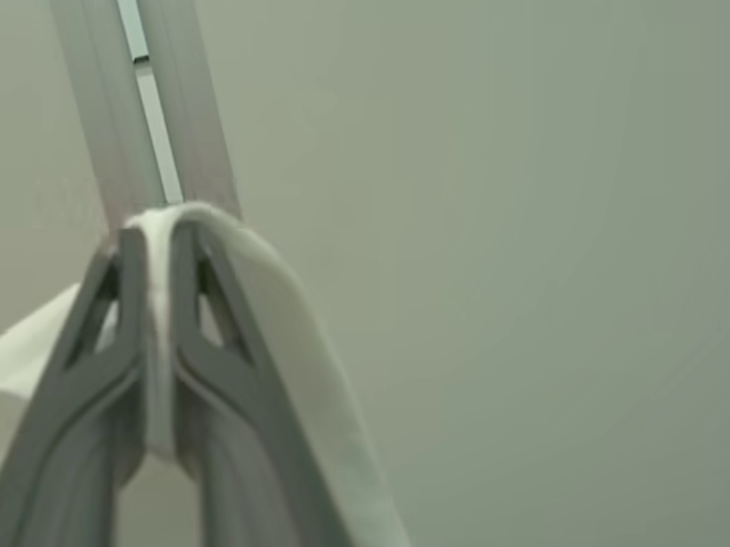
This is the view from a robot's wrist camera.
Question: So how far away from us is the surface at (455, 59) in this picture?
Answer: The depth is 0.460 meters.

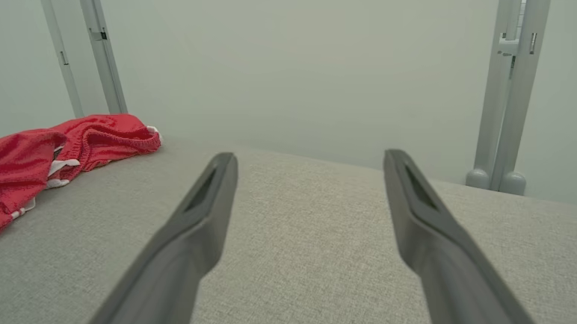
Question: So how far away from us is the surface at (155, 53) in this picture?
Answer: The depth is 0.966 meters.

